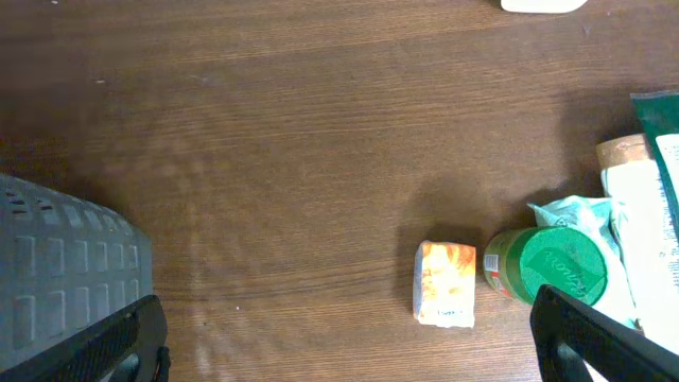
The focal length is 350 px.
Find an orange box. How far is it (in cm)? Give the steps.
Position in the image: (446, 281)
Edge pixels: (443, 327), (445, 242)
Span in the image = √((445 − 443)² + (327 − 242)²) = 85 px
True span ≈ 7.7 cm
Distance from the camera = focal length × true span ÷ span in the image = 350 × 7.7 ÷ 85 = 31.7 cm
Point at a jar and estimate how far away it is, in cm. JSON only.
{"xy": [557, 264], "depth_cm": 26.4}
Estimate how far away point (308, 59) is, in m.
0.397
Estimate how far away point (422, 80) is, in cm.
38.6
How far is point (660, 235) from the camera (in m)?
0.307
